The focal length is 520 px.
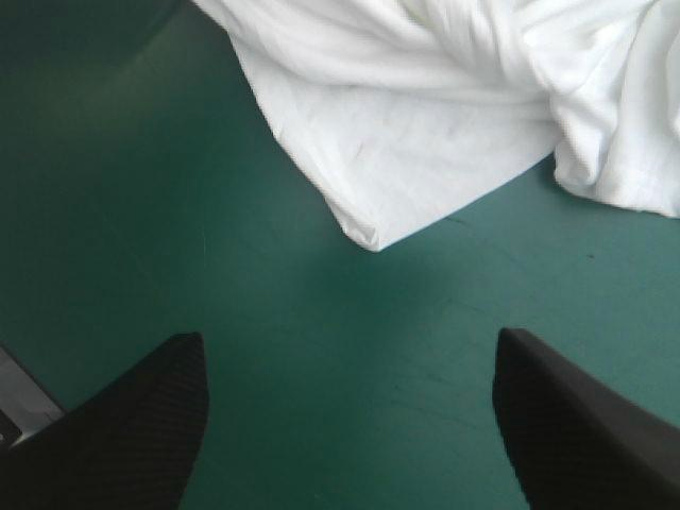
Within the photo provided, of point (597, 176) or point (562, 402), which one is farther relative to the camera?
point (597, 176)

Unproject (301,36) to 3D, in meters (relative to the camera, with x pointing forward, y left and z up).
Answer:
(0.280, 0.020, 0.103)

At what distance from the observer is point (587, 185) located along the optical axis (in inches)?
10.78

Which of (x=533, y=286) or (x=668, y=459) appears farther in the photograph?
(x=533, y=286)

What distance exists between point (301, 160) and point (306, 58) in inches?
2.12

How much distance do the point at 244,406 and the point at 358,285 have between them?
0.306ft

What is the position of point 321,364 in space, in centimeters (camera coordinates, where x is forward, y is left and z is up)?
(29.2, 1.0, -7.5)

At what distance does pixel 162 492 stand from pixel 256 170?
211 millimetres

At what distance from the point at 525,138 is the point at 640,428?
8.81 inches

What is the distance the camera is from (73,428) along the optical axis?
80mm

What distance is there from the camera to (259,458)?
0.968 feet

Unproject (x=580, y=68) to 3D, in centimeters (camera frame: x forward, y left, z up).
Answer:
(23.8, -10.9, 7.3)

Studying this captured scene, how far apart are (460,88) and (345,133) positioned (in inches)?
2.52

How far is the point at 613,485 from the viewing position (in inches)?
2.84

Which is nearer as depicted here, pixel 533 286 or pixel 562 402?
pixel 562 402

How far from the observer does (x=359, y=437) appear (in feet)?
0.96

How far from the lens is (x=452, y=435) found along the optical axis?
288mm

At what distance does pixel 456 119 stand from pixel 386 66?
4.7 cm

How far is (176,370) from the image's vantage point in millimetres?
103

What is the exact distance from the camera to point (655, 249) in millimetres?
280

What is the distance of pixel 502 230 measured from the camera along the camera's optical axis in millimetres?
284
